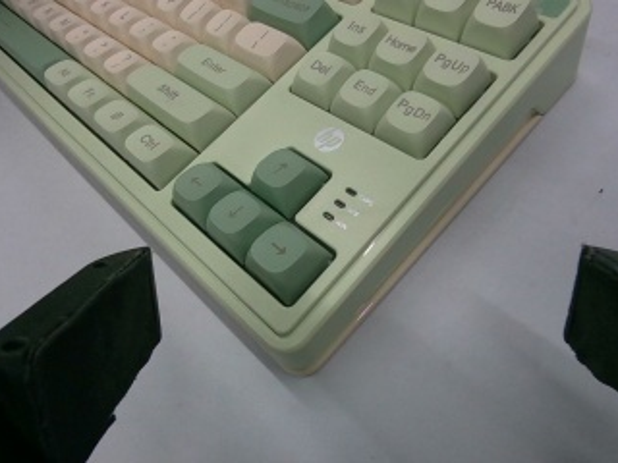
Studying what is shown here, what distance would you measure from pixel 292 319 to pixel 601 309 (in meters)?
0.068

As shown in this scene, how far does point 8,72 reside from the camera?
0.659ft

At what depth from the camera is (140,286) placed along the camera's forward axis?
0.084 meters

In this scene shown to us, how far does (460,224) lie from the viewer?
136mm

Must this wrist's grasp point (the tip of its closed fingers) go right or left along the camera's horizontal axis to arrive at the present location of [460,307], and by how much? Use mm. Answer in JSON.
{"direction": "right", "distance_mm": 32}

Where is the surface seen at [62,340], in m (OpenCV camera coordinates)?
(-0.036, 0.016, 0.063)

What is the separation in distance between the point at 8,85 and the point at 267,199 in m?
0.157

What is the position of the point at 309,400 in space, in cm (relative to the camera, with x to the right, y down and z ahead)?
(0.0, 4.8, 11.8)

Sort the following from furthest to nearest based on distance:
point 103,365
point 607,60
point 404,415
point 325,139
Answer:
point 607,60, point 325,139, point 404,415, point 103,365

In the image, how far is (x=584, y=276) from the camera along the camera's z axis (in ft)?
0.258

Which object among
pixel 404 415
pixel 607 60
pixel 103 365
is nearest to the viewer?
pixel 103 365

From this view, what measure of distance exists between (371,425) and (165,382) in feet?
0.209

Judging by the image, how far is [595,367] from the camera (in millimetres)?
78

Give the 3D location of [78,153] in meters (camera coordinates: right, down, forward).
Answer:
(-0.088, -0.030, 0.161)

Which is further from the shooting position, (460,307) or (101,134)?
(101,134)

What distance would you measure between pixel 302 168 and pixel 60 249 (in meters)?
0.107

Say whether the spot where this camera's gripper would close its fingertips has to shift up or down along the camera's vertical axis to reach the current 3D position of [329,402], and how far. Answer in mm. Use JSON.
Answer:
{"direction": "down", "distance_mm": 41}

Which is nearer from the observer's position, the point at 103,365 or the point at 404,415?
the point at 103,365

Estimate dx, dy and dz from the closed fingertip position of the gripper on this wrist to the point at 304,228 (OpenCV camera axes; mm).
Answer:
(-14, -7, 8)

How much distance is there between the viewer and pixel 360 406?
0.114 metres

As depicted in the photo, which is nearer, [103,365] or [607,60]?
[103,365]

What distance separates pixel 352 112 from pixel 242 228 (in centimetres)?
5.1

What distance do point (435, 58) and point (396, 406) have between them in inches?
4.05

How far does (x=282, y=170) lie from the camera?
124 millimetres

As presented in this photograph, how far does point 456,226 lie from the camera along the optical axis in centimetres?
13.6

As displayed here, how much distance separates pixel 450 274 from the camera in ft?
0.420

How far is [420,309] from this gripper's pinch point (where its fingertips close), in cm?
3.0
